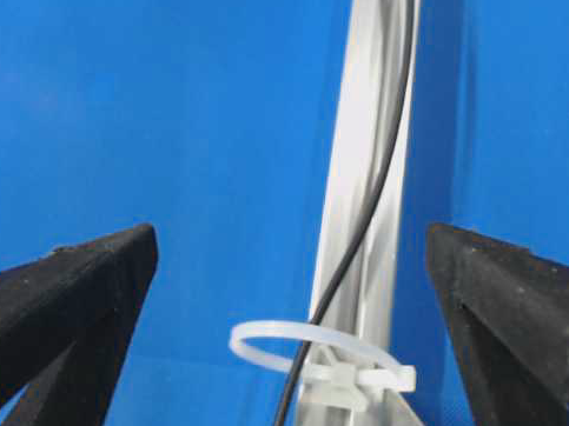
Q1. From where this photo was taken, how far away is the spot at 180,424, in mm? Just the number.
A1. 285

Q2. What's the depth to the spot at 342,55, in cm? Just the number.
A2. 35.0

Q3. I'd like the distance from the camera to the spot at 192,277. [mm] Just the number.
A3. 310

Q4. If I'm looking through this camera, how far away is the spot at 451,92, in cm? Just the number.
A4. 33.9

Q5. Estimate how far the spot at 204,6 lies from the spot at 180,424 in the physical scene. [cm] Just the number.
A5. 19.7

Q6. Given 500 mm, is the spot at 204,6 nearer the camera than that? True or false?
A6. True.

